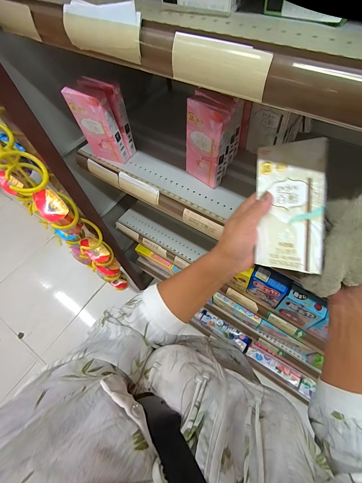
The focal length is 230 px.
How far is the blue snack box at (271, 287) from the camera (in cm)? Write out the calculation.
Edge pixels: (251, 275), (286, 296)
Real size: about 10.5 cm
Size in the image = sqrt((286 - 251)^2 + (296 - 275)^2) = 41 px
Depth = focal length * real size / size in the image = 230 * 10.5 / 41 = 58.9 cm
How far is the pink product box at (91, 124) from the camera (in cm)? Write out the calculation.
Edge pixels: (78, 85), (119, 163)
Real size: about 18.8 cm
Size in the image = sqrt((119 - 78)^2 + (163 - 85)^2) = 88 px
Depth = focal length * real size / size in the image = 230 * 18.8 / 88 = 49.1 cm
